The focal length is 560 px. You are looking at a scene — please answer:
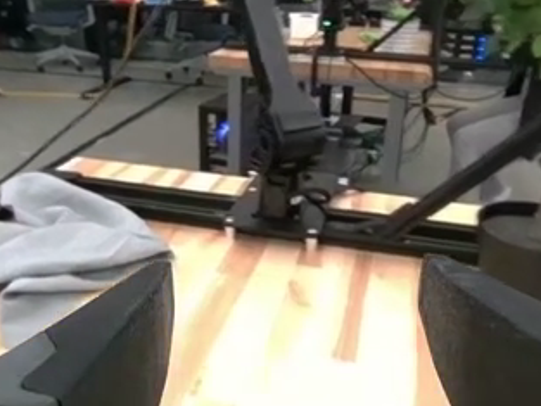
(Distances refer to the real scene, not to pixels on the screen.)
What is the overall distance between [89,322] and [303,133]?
615 mm

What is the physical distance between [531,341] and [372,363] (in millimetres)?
476

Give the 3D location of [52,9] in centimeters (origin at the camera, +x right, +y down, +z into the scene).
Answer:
(-209.7, -186.0, 520.7)

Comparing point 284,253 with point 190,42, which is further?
point 190,42

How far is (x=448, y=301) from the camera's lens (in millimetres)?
95

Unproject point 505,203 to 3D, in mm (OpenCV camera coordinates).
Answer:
(255, 0, 621)

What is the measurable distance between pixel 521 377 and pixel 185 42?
5.105 m

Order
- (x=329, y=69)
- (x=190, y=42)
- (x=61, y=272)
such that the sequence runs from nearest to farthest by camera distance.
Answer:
(x=61, y=272)
(x=329, y=69)
(x=190, y=42)

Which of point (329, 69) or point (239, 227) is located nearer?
point (239, 227)

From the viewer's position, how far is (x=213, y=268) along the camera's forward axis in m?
0.663

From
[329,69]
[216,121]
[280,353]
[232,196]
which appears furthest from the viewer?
[216,121]

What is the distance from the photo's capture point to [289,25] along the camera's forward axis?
2.367 m

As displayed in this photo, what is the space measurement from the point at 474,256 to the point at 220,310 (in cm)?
32.0

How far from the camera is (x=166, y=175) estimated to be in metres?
0.930

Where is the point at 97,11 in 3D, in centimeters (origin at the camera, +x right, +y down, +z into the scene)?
(-153.0, -169.4, 481.0)

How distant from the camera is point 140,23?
4.813m

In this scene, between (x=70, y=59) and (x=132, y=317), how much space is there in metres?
5.870

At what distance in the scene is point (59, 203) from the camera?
74.8cm

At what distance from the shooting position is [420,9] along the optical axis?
2115 millimetres

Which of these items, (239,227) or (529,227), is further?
(239,227)

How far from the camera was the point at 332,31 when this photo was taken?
2069 mm

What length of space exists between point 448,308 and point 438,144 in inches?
131.49

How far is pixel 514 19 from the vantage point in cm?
47.9
